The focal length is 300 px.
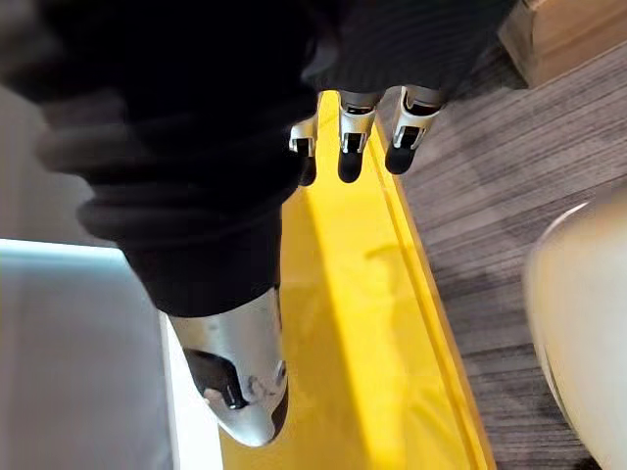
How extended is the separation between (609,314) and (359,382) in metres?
0.329

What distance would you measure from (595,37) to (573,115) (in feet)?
0.360

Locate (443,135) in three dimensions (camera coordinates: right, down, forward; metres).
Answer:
(0.275, -0.221, 0.600)

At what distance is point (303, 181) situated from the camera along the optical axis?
17.1 cm

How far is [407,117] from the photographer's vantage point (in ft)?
0.466

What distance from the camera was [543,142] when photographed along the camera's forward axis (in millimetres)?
499

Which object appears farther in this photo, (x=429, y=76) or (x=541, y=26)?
(x=541, y=26)

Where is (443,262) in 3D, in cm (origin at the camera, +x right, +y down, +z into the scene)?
(25.8, 3.2, 56.3)

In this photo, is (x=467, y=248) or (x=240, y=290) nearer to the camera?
(x=240, y=290)

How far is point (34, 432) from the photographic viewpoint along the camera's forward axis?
526mm

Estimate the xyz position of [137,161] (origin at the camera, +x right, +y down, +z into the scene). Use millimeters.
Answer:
(-25, -13, 44)

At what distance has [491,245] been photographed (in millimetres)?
521

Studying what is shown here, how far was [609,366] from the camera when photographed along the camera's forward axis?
0.345ft

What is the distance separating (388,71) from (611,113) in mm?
614

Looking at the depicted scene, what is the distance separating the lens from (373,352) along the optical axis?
38.6cm

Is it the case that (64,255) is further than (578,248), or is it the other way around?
(64,255)

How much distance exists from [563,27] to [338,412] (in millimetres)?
611

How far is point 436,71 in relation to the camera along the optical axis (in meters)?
0.074

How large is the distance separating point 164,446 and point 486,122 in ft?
3.311

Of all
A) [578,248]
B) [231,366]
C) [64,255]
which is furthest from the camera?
[64,255]

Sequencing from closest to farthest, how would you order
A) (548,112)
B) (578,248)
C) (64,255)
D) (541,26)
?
1. (578,248)
2. (541,26)
3. (548,112)
4. (64,255)

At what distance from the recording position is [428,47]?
6.4cm

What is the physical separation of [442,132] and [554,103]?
177 millimetres
